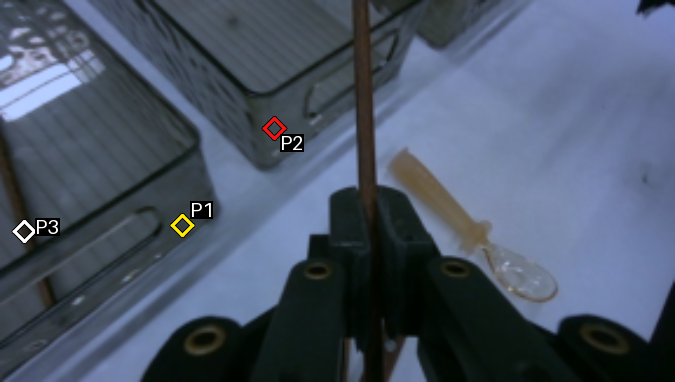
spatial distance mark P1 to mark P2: 73 mm.
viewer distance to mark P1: 187 mm.
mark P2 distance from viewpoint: 194 mm.
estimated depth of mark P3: 194 mm.
